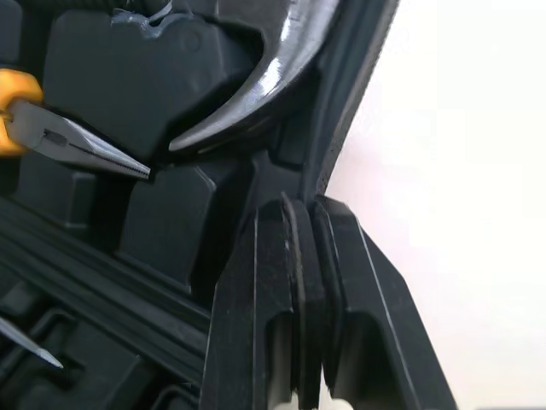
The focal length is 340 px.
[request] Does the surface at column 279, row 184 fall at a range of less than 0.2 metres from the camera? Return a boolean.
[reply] True
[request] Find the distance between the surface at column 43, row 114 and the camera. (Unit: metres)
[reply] 0.111
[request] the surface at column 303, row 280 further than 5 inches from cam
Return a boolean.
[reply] False
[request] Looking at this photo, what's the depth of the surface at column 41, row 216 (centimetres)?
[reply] 12.2
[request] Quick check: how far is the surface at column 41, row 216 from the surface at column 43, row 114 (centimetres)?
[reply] 3.7
